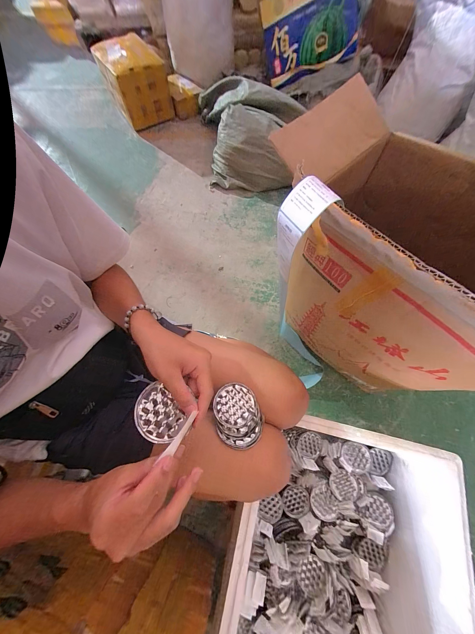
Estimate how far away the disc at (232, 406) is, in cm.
41.0
